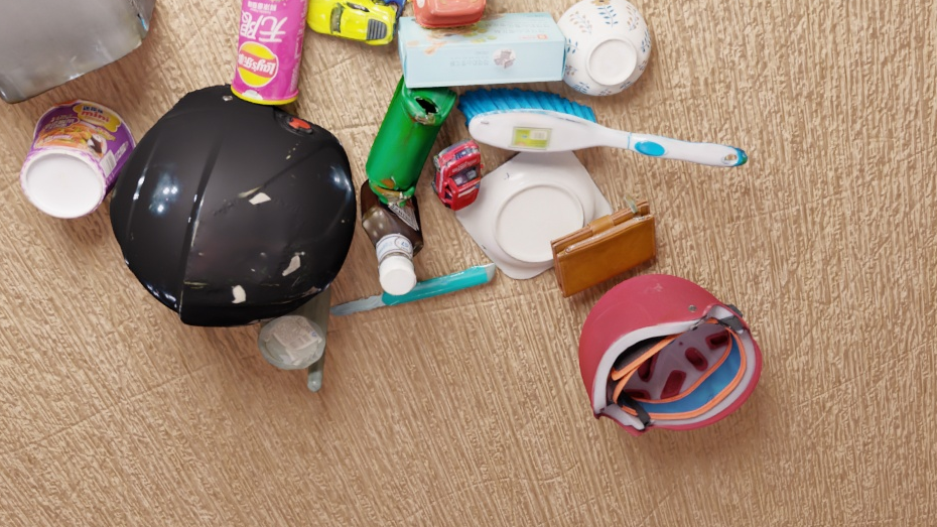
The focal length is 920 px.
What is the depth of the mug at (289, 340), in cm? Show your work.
Opposite edges: (325, 288), (315, 392)
Actual size parallel to the image plane ≈ 12.7 cm
Size in pixels = √((325 - 315)² + (392 - 288)²) = 104 px
Depth = focal length × actual size / size in pixels = 920 × 12.7 / 104 = 112.3 cm
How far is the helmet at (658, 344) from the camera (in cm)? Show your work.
Opposite edges: (578, 353), (761, 353)
Actual size parallel to the image plane ≈ 23.3 cm
Size in pixels = 761 - 578 = 183 px
Depth = focal length × actual size / size in pixels = 920 × 23.3 / 183 = 117.1 cm
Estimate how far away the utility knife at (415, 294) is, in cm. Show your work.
Opposite edges: (331, 312), (496, 271)
Actual size parallel to the image plane ≈ 21.5 cm
Size in pixels = √((496 - 331)² + (312 - 271)²) = 170 px
Depth = focal length × actual size / size in pixels = 920 × 21.5 / 170 = 116.4 cm
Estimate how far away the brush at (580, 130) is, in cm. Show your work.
Opposite edges: (468, 130), (743, 150)
Actual size parallel to the image plane ≈ 31.0 cm
Size in pixels = √((743 - 468)² + (150 - 130)²) = 276 px
Depth = focal length × actual size / size in pixels = 920 × 31.0 / 276 = 103.3 cm
